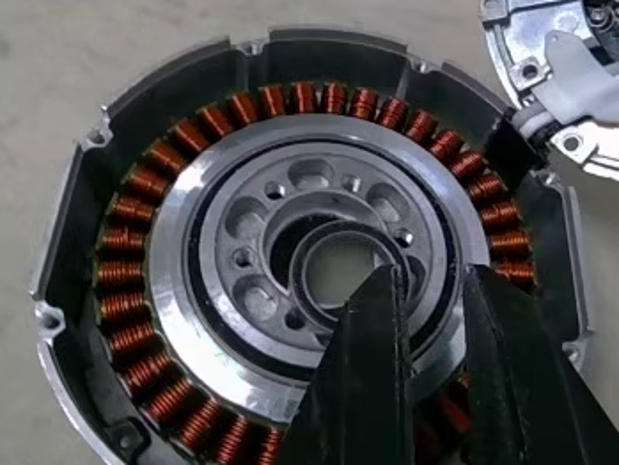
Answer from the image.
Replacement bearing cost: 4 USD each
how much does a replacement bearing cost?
A replacement bearing costs 4 USD.
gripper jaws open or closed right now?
open
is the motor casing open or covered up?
open, insides exposed
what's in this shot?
Two black gripper jaws reach over an opened motor with a ring of copper coils around a silver metal hub, with part of another metal piece at the top right.
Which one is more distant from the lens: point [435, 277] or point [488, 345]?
point [435, 277]
